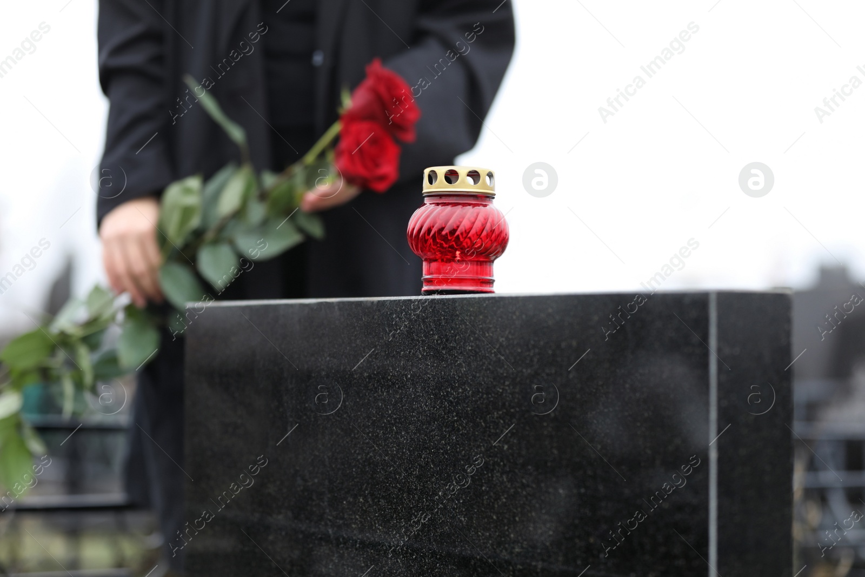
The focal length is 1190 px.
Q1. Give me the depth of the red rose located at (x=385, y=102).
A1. 1.40 metres

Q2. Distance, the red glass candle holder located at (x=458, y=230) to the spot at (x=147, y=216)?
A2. 0.57 metres

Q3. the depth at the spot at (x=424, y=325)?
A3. 1.07 metres

